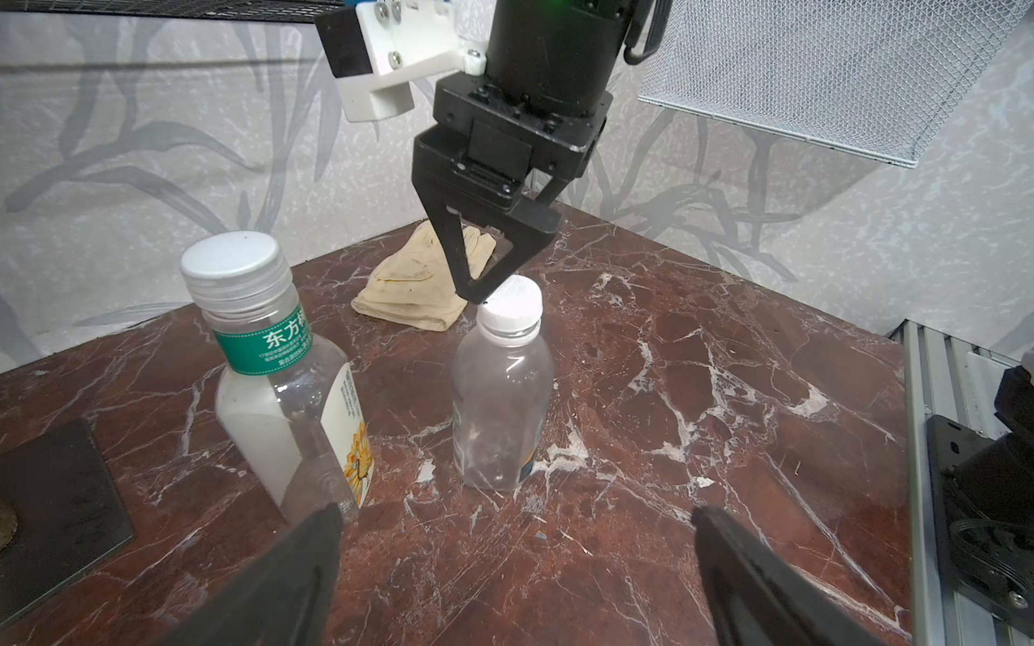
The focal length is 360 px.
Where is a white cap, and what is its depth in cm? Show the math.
Position in the image: (235, 267)
Edges: (225, 233), (247, 310)
Size in the image = √((247 - 225)² + (310 - 233)²) = 80 px
True size ≈ 3.9 cm
Distance = focal length · true size / size in the image = 360 · 3.9 / 80 = 17.6 cm
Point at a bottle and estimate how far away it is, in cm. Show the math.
Position in the image: (504, 362)
Edges: (452, 379), (552, 385)
Size in the image = √((552 - 452)² + (385 - 379)²) = 100 px
True size ≈ 6.7 cm
Distance = focal length · true size / size in the image = 360 · 6.7 / 100 = 24.1 cm
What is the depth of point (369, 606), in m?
0.242
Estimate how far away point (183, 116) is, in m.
0.399
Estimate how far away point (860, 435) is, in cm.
38.3
